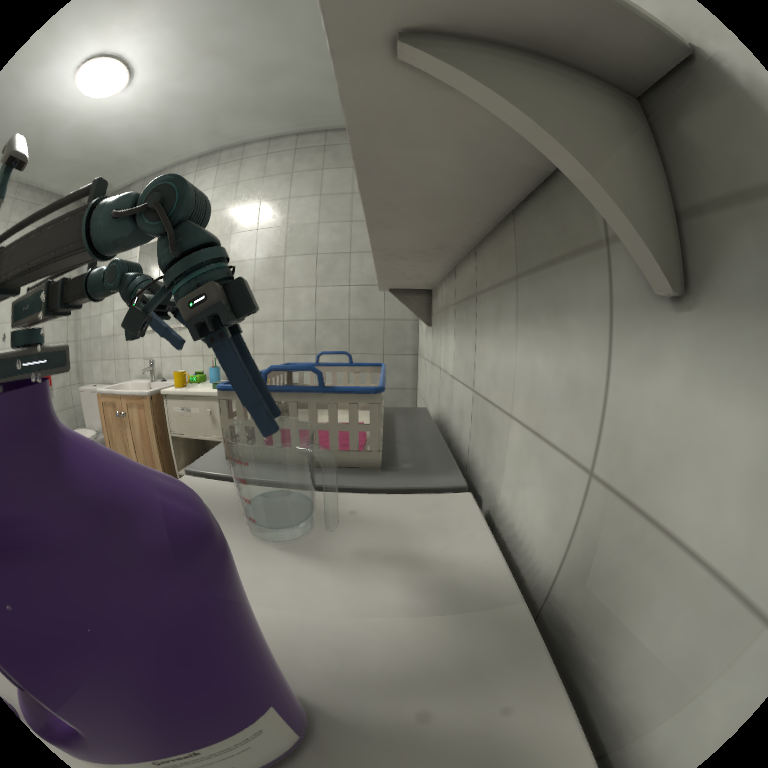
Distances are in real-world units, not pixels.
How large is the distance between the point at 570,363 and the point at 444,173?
0.248 m

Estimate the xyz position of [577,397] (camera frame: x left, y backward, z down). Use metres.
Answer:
(-0.184, -0.243, 0.013)

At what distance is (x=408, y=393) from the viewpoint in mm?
1749

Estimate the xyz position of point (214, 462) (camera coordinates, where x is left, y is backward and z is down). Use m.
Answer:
(0.364, -0.555, 0.169)

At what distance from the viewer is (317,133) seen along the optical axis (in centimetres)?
146.8

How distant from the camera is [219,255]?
0.225 metres

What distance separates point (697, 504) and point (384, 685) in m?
0.255

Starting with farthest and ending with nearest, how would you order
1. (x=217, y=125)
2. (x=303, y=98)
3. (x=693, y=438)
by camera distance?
1. (x=217, y=125)
2. (x=303, y=98)
3. (x=693, y=438)

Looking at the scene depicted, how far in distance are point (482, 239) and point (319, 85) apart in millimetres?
1544

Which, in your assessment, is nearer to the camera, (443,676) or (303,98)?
(443,676)

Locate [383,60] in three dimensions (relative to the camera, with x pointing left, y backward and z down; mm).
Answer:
(0, -113, -212)

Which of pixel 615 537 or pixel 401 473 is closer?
pixel 615 537

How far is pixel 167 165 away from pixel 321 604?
9.232 ft

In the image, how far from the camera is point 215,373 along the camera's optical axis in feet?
5.287

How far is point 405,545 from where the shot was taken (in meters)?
0.345

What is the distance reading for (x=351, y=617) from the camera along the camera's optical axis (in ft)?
0.744

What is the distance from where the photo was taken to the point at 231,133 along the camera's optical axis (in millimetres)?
1319

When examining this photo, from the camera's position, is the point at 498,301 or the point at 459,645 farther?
the point at 498,301

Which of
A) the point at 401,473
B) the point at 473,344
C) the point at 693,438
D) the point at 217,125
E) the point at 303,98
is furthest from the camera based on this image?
the point at 217,125

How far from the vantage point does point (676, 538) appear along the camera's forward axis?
10.3 centimetres

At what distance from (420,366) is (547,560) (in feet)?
4.524

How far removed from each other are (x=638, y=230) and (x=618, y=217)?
0.013 meters

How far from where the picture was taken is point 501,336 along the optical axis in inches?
17.56
